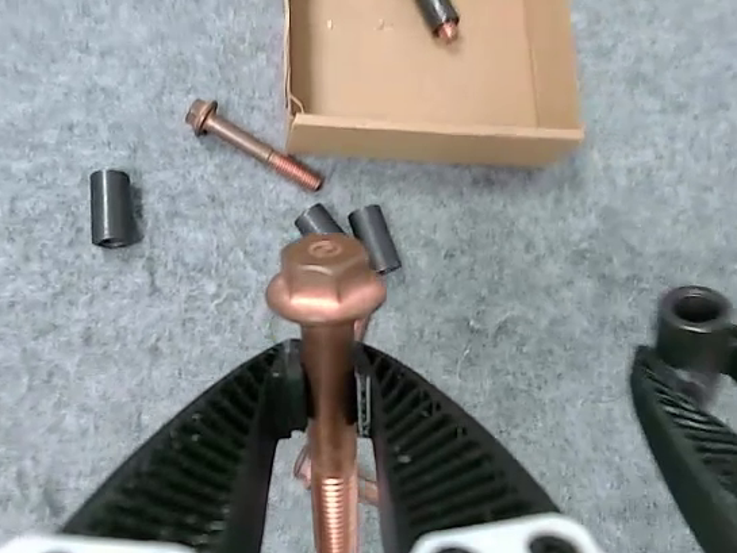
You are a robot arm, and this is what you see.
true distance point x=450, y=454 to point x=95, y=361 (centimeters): 22.4
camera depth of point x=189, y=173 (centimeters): 31.2
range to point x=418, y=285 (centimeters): 32.1
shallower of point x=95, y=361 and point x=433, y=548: point x=433, y=548
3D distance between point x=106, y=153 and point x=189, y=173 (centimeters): 4.2
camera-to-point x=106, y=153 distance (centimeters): 30.6
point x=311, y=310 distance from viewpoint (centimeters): 11.4
